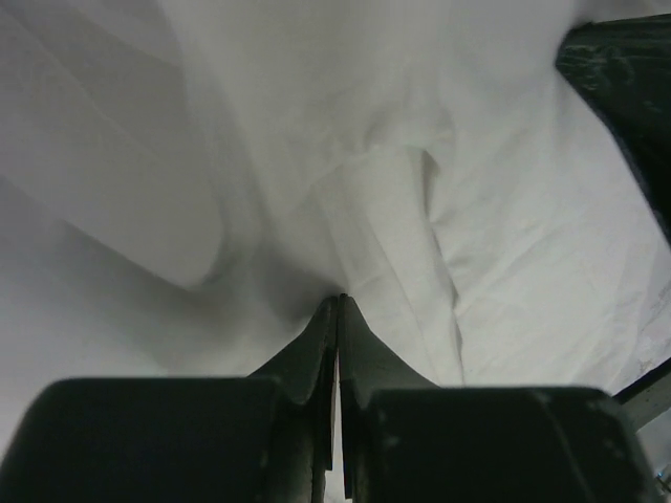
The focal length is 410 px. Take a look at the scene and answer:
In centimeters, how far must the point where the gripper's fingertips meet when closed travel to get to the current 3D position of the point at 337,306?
1.4

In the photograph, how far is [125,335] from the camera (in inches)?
4.63

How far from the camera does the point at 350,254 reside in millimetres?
136

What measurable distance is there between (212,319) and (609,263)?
0.665ft

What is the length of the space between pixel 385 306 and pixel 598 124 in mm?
106

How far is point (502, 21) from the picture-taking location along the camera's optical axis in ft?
0.370

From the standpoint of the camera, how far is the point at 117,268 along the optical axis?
0.106m

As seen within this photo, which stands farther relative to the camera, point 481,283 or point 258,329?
point 481,283

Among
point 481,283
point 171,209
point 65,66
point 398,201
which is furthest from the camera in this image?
point 481,283

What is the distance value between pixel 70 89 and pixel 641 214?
0.784ft

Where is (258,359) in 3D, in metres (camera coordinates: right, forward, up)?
(-0.029, 0.145, -0.038)

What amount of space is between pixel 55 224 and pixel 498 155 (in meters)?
0.132

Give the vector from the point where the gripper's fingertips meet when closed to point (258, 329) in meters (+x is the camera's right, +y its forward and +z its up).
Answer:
(-0.026, -0.011, -0.007)

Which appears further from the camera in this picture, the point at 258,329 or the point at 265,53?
the point at 258,329

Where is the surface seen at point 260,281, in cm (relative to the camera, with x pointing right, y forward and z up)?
(-2.5, 12.8, -0.9)

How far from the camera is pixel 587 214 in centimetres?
18.1

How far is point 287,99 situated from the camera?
4.00 inches

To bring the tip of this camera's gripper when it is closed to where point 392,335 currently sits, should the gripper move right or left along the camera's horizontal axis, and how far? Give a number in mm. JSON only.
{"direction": "right", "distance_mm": 22}

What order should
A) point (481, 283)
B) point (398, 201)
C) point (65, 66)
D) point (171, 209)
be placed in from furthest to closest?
point (481, 283) → point (398, 201) → point (171, 209) → point (65, 66)

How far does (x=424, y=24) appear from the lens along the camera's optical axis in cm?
10.5

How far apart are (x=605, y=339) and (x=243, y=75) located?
28.2cm

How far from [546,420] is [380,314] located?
12.5 cm

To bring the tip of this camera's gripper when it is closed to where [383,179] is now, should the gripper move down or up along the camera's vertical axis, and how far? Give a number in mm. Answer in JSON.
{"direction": "up", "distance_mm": 41}

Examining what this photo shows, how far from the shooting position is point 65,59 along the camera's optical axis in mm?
80

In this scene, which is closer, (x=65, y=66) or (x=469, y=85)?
(x=65, y=66)

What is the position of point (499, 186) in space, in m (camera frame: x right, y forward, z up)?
(0.057, 0.148, 0.024)

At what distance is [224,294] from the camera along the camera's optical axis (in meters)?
0.125
